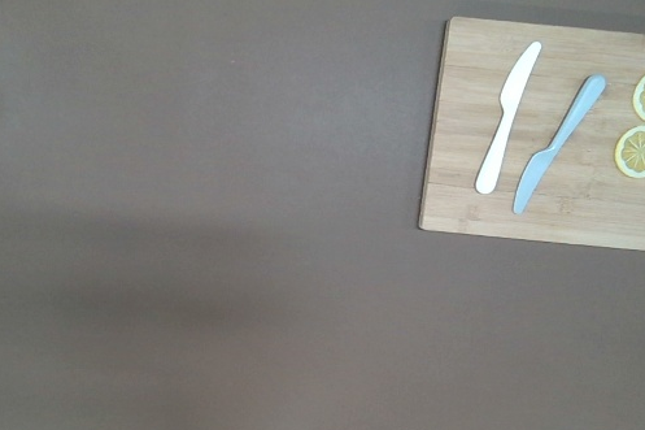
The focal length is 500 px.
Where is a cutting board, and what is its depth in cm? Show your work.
Position in the image: (584, 202)
Edges: (557, 242), (577, 29)
Size in the image = √((577 − 557)² + (242 − 29)²) = 214 px
Actual size ≈ 23.9 cm
Depth = focal length × actual size ÷ size in the image = 500 × 23.9 ÷ 214 = 55.8 cm
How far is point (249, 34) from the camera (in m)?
0.564
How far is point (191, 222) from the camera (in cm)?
60.7
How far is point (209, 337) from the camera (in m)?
0.634
